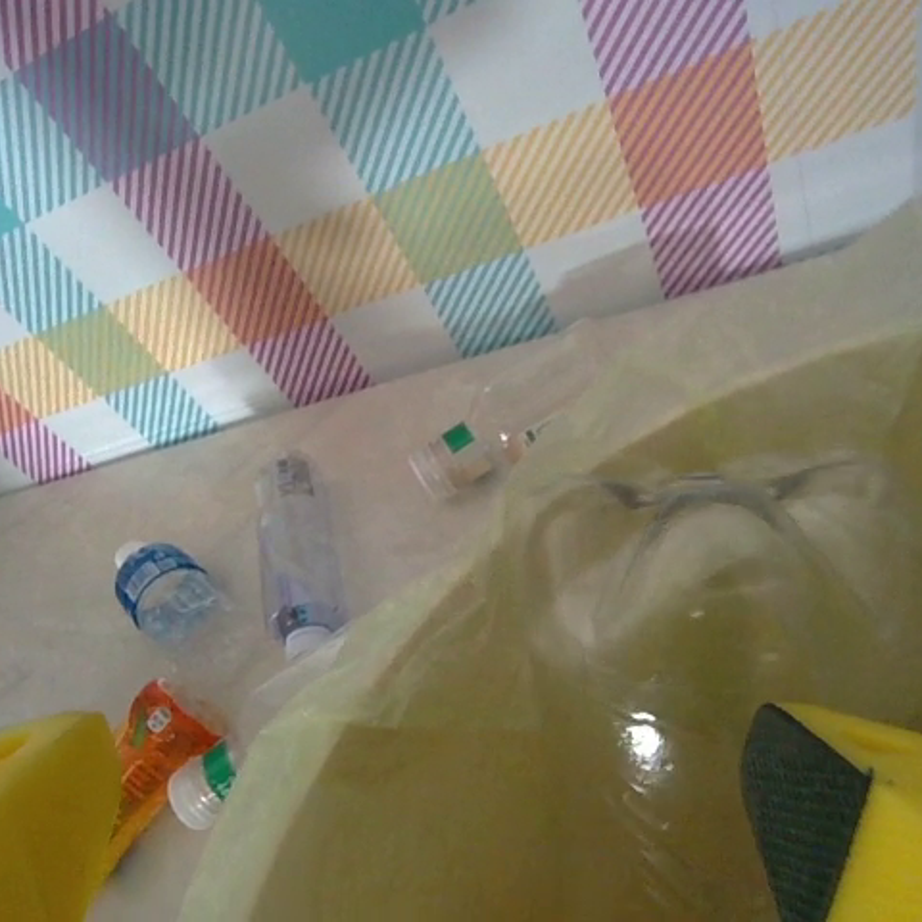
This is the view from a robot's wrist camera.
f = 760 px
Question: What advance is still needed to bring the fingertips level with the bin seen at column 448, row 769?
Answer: About 0.038 m.

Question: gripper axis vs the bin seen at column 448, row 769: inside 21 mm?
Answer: No.

